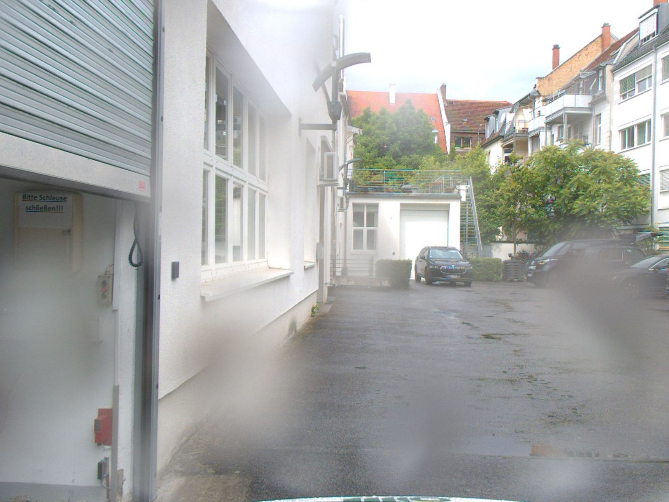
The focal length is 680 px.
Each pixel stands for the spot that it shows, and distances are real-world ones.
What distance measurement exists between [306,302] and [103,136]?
29.5 ft

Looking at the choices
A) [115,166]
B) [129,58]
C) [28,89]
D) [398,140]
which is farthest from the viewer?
[398,140]

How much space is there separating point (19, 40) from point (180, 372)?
2464 mm

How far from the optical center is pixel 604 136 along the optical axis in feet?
147

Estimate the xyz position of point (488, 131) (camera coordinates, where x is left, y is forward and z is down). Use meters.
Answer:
(-15.24, 66.04, -11.25)

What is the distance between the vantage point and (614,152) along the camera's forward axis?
4364 cm

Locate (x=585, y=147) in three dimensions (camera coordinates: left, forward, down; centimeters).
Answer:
(-1755, 4661, -693)

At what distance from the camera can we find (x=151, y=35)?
3.77m

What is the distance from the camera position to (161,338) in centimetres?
394

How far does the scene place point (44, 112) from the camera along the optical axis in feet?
8.49

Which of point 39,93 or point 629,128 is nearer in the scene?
point 39,93

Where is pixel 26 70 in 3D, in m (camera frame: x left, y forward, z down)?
(1.11, 2.47, -0.62)

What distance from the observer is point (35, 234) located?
3.76 m

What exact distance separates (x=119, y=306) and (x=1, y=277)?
69cm

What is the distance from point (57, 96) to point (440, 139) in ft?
249

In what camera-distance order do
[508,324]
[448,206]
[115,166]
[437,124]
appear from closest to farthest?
[115,166] < [508,324] < [448,206] < [437,124]

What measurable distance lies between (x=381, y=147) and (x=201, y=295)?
58377 mm

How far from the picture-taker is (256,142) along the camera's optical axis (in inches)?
350

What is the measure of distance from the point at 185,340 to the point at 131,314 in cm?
67

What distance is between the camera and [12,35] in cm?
236

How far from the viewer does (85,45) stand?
2953mm

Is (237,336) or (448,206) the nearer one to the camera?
(237,336)

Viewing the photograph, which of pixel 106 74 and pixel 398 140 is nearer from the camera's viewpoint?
pixel 106 74
